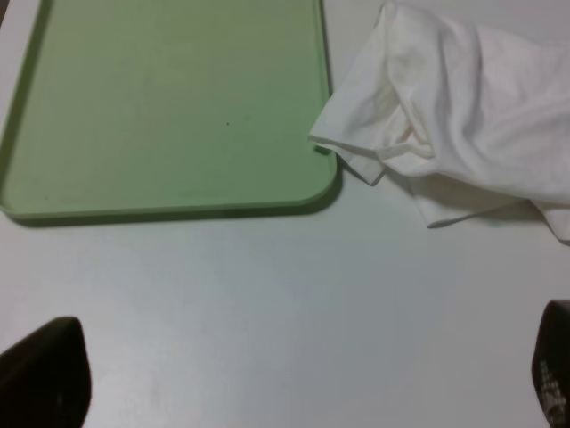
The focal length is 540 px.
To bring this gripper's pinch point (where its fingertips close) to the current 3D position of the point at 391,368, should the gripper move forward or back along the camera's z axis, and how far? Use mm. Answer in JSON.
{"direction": "forward", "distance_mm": 195}

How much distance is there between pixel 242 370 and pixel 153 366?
5.2cm

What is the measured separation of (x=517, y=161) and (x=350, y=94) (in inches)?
4.65

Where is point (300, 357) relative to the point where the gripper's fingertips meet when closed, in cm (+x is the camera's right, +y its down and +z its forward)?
(0.3, 5.3, 19.8)

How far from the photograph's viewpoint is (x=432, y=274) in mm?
350

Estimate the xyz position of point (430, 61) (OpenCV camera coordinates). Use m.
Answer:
(0.094, -0.103, 0.361)

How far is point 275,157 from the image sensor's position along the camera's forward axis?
39.2cm

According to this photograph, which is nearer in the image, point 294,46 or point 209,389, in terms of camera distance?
point 209,389

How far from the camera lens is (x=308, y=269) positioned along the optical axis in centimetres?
35.1

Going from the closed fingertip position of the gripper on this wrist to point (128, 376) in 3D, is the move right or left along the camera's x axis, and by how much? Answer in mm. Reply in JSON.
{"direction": "left", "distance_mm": 36}

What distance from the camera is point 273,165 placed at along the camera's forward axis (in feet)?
1.28

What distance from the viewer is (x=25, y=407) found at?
84mm

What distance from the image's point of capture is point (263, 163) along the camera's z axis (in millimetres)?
389

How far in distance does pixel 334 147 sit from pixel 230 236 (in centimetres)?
9.3

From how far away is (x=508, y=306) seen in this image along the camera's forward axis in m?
0.34

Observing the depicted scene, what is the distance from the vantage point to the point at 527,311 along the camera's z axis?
0.34 meters

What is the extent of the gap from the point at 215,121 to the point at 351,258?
14.7 centimetres

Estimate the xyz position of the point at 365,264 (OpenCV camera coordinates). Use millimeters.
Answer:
(50, 31, 353)

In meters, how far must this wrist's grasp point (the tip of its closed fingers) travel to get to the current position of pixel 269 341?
0.21

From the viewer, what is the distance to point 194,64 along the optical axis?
433 mm

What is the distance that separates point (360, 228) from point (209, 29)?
0.22 meters

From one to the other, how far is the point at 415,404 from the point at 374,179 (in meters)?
0.15

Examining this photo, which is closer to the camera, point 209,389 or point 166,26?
point 209,389

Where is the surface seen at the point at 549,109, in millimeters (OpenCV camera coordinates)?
(174, -72, 364)
